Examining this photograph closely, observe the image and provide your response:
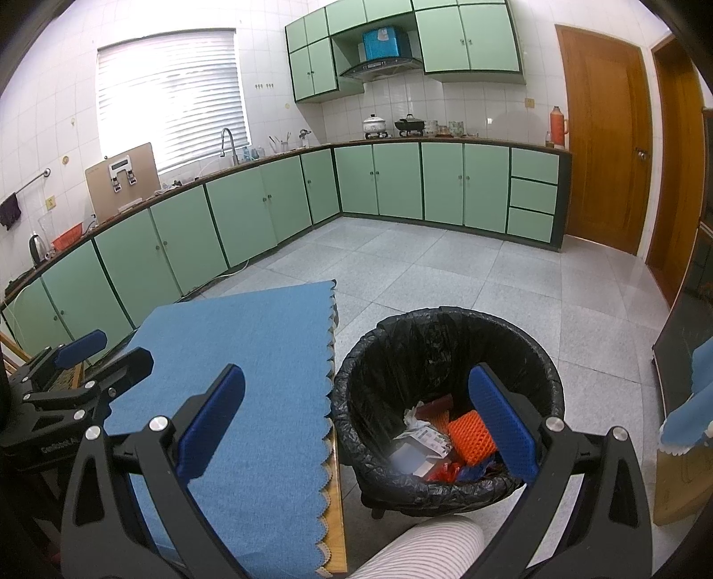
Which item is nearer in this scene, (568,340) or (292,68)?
(568,340)

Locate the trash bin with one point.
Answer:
(356, 401)

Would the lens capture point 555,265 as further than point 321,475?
Yes

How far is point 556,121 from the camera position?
127.8cm

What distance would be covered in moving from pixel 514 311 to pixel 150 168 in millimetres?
2379

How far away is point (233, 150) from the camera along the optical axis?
1.94 metres

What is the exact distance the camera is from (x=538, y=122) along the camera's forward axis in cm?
156.6

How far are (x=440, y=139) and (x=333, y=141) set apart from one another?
1544 mm

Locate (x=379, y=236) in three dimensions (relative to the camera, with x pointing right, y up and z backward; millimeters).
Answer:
(168, 447, -2163)

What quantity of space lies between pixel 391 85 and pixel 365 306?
7.356 feet

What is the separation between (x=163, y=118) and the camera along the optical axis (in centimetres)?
143.3

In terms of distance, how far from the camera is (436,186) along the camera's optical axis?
6.502ft

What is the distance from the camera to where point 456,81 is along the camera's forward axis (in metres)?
1.73

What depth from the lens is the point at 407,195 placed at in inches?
85.98

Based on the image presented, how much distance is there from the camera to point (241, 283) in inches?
70.76

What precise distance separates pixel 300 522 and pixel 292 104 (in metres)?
3.19

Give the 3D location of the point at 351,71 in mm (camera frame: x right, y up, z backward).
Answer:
(-65, 1985, -1868)

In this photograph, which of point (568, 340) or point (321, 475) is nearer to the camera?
point (321, 475)
